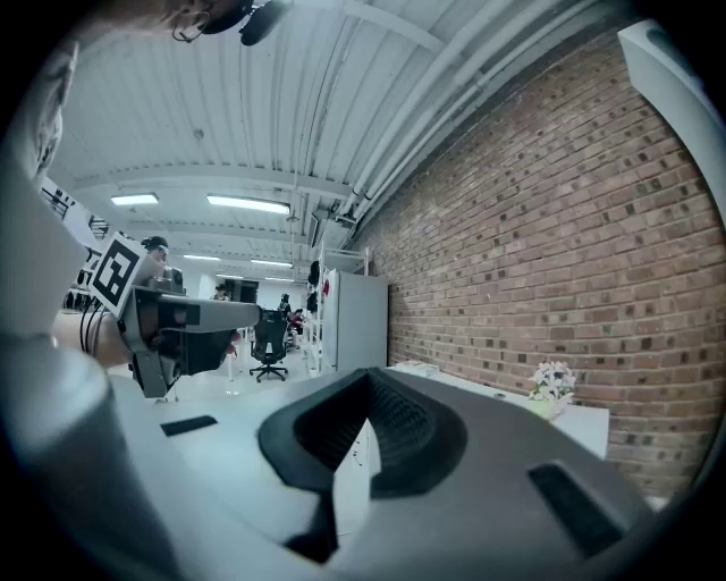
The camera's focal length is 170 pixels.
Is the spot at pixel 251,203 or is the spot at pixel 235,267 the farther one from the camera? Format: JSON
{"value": "spot at pixel 235,267"}
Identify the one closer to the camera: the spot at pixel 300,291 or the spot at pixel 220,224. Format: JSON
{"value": "spot at pixel 220,224"}
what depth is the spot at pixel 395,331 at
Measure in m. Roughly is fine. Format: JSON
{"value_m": 1.6}
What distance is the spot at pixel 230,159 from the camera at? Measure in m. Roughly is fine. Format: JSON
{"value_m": 1.5}
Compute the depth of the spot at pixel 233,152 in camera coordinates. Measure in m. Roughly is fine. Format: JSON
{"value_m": 1.5}
